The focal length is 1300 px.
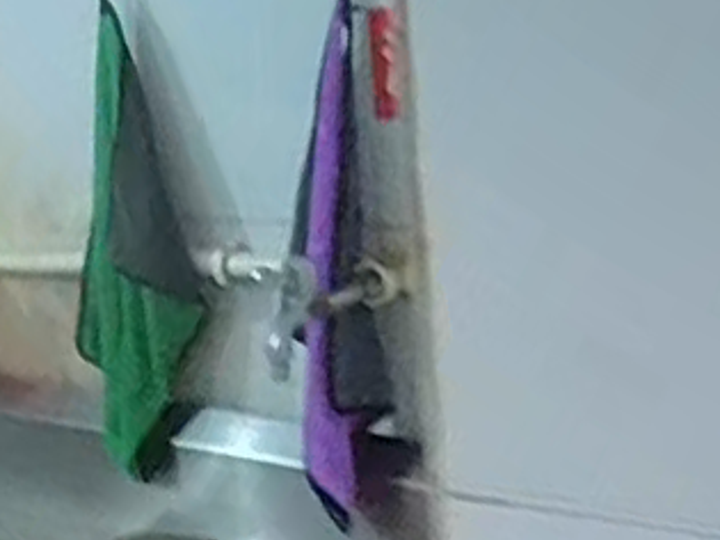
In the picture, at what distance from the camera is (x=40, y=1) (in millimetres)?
1269

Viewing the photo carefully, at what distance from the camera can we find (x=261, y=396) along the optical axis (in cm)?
123.5

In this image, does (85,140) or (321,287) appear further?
(85,140)

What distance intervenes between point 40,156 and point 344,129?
1.214ft

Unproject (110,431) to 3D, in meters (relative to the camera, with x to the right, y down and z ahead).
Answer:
(-0.245, 0.159, 1.280)

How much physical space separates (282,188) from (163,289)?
156 millimetres

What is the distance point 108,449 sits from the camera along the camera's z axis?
1.277 meters

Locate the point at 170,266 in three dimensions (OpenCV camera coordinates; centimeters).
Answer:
(-18.1, -0.3, 123.9)

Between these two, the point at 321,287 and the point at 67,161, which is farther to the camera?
the point at 67,161

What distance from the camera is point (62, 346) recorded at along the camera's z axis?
141.7 cm

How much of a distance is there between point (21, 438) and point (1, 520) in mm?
90

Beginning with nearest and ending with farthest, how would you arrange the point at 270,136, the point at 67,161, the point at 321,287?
the point at 321,287 < the point at 270,136 < the point at 67,161

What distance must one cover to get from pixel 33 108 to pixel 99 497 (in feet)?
1.322

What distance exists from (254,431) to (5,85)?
44.4 cm

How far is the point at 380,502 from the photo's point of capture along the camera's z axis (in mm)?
1143

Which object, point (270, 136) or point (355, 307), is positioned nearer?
point (355, 307)

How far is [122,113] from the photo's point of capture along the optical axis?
122.9cm

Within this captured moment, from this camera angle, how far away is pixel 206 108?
1.207m

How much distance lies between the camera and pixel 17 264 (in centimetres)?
139.4

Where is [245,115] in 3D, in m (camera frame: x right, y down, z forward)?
(-0.105, -0.142, 1.199)

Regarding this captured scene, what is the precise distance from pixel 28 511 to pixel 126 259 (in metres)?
0.319

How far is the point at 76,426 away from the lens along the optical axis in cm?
135.2

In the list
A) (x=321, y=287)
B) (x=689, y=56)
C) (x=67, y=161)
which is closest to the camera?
(x=689, y=56)
